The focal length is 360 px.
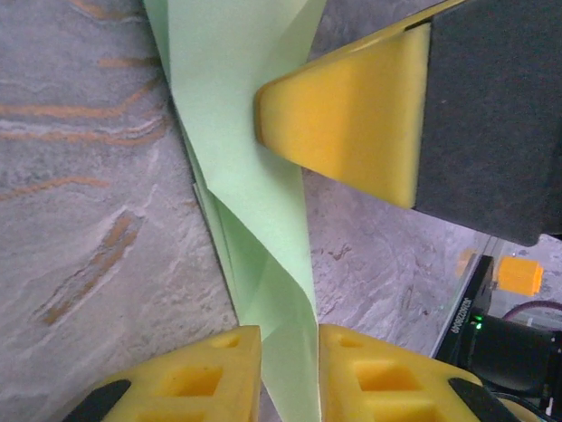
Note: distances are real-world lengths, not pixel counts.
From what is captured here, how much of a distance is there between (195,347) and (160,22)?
0.066 metres

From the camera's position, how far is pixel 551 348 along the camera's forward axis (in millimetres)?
269

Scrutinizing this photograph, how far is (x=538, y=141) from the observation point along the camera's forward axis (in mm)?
68

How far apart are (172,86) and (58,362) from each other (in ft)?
0.182

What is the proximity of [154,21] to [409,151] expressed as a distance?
5.4cm

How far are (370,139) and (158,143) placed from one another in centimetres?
4.3

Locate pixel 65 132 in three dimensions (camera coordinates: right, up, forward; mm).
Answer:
(-36, 13, 59)

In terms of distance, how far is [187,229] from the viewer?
8.0cm

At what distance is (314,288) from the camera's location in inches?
4.91

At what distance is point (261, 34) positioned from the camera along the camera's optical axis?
8.6cm

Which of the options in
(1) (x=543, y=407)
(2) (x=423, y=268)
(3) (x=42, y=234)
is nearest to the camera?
(3) (x=42, y=234)

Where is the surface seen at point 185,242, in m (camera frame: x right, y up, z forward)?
(-0.022, -0.007, 0.080)

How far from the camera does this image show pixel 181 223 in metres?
0.079

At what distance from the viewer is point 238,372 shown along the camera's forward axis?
0.066 m

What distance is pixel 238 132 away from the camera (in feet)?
0.281

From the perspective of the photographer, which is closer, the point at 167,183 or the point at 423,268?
the point at 167,183

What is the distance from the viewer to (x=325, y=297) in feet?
0.431

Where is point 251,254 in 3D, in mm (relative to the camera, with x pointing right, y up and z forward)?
(-8, -12, 94)

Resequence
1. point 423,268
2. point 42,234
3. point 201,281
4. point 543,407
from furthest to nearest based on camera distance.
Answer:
point 543,407
point 423,268
point 201,281
point 42,234

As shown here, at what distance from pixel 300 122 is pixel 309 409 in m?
0.094

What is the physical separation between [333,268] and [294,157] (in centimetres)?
6.3

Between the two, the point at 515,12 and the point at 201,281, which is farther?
the point at 201,281

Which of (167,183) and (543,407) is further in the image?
(543,407)
